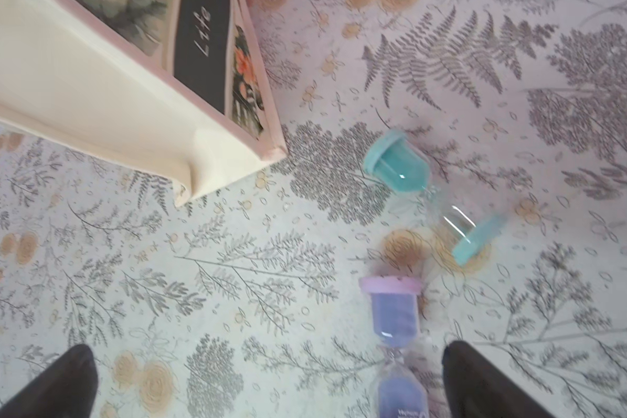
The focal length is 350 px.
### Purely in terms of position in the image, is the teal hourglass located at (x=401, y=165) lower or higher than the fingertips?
Higher

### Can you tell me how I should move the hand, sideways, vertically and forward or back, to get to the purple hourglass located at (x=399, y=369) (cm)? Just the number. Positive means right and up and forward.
(8.9, -13.5, 9.5)

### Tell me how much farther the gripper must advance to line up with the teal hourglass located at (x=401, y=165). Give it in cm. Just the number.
18.5

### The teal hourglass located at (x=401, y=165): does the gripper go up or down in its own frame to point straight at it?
down

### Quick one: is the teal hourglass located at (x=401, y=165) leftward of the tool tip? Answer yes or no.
No

